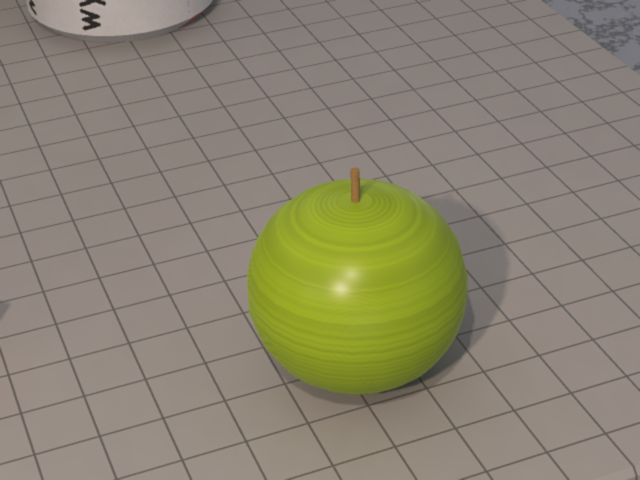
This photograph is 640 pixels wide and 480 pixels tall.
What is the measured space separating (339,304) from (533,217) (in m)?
0.13

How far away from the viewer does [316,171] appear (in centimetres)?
50.4

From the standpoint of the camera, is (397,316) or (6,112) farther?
(6,112)

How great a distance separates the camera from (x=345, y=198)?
378 millimetres

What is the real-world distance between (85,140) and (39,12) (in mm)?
102

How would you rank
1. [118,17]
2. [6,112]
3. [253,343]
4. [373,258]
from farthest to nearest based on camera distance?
[118,17] > [6,112] > [253,343] > [373,258]

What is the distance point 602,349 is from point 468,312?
0.04 metres

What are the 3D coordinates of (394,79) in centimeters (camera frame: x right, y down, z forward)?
(3.1, -6.7, 56.3)

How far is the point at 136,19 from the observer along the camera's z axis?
58.8cm

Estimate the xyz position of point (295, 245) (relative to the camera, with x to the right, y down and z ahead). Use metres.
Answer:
(-0.007, 0.002, 0.370)

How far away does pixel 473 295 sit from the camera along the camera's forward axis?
438 millimetres

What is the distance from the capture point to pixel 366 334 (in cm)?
36.4

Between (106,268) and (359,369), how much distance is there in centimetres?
12.2

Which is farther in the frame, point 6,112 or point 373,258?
point 6,112

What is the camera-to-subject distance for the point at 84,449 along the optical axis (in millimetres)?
383

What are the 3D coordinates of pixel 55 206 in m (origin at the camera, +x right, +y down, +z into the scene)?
(-0.096, -0.012, 0.489)

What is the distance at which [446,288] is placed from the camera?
37.3 centimetres

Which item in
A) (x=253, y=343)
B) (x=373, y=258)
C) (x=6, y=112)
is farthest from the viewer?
(x=6, y=112)

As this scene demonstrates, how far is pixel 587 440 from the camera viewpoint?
0.38 meters

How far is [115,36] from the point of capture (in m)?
0.59

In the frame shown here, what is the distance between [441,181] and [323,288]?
0.471ft
